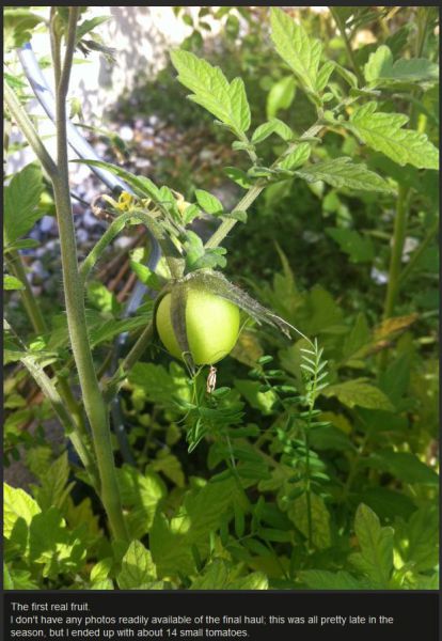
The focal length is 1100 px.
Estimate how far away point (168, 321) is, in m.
0.450
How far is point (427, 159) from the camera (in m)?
0.468
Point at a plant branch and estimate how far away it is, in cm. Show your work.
Pixel: (75, 306)
Edge pixels: (70, 6), (117, 536)
Span in the image = sqrt((117 - 70)**2 + (536 - 6)**2) = 532 px
Physical span ~ 23.7 cm
Distance from the camera = focal length * physical span / span in the image = 1100 * 23.7 / 532 = 49.0 cm
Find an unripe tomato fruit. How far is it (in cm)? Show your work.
Pixel: (201, 326)
Edge pixels: (156, 317), (237, 332)
Span in the image = sqrt((237 - 156)**2 + (332 - 317)**2) = 82 px
Physical span ~ 3.4 cm
Distance from the camera = focal length * physical span / span in the image = 1100 * 3.4 / 82 = 45.6 cm
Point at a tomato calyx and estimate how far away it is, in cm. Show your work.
Pixel: (209, 316)
Edge pixels: (156, 317), (301, 332)
Span in the image = sqrt((301 - 156)**2 + (332 - 317)**2) = 146 px
Physical span ~ 5.9 cm
Distance from the camera = focal length * physical span / span in the image = 1100 * 5.9 / 146 = 44.5 cm
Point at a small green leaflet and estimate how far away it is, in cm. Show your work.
Pixel: (344, 175)
Edge pixels: (297, 170), (387, 183)
Span in the image = sqrt((387 - 297)**2 + (183 - 170)**2) = 91 px
Physical span ~ 3.8 cm
Distance from the camera = focal length * physical span / span in the image = 1100 * 3.8 / 91 = 45.9 cm
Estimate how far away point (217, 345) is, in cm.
45.1
